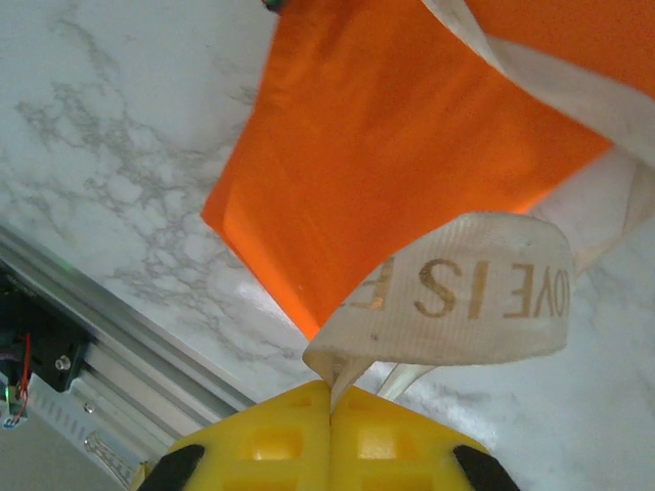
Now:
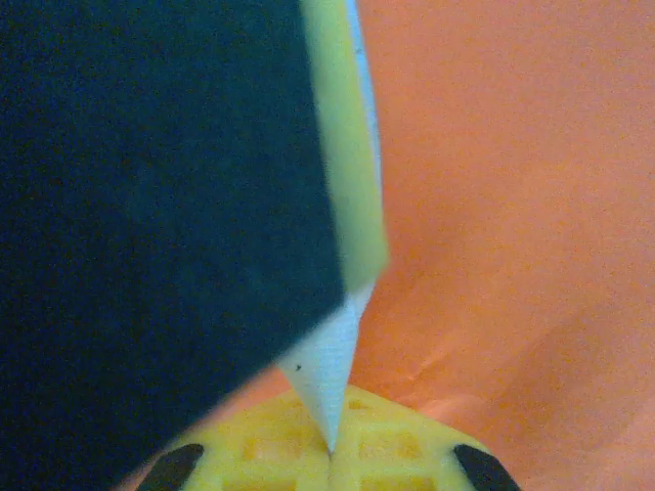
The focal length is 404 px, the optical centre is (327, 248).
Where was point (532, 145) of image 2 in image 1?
out of view
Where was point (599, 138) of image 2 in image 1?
out of view
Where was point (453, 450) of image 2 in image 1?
on the gripper
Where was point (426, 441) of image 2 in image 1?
on the gripper
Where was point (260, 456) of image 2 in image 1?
on the gripper
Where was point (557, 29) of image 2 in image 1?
out of view
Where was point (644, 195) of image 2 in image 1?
out of view
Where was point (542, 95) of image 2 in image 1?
out of view
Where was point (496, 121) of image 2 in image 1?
out of view
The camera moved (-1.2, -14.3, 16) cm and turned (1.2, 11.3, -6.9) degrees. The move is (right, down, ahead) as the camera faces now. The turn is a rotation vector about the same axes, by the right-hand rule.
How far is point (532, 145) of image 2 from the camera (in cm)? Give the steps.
Match in image 1: out of view, so can't triangulate
Depth by eye: about 9.0 cm
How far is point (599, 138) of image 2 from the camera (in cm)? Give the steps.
Match in image 1: out of view, so can't triangulate
Depth by eye: about 8.8 cm
